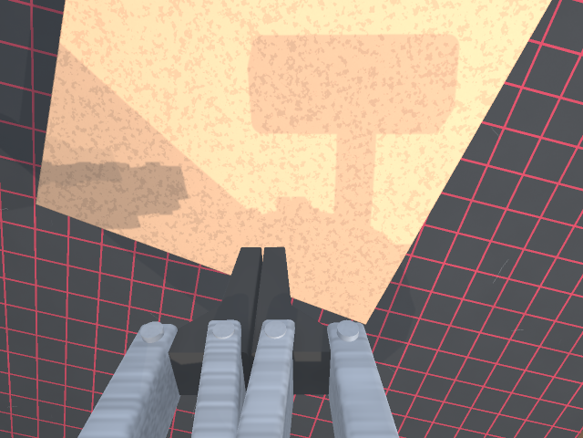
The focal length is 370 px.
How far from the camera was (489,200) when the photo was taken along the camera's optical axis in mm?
254

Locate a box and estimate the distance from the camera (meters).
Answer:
(274, 126), 0.167 meters

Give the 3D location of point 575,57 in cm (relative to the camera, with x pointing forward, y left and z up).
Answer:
(22.0, -16.9, 9.6)

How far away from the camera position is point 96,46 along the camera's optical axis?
0.159 metres

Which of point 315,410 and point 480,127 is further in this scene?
point 315,410

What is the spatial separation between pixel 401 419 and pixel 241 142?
0.957 feet

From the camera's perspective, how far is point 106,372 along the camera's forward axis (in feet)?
1.064

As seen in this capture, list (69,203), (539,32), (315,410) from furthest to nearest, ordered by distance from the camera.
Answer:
(315,410), (539,32), (69,203)

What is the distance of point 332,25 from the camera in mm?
152

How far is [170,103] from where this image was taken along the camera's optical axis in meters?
0.166

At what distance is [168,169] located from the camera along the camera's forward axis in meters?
0.177

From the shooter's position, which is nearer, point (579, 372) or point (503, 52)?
point (503, 52)

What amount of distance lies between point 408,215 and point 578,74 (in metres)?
0.151

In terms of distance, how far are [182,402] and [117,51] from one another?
295 millimetres

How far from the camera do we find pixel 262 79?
0.161 meters

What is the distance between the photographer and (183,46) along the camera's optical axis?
0.515ft

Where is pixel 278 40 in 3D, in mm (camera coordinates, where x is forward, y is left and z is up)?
(155, 6, 75)

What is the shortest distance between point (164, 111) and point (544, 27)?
0.220 m
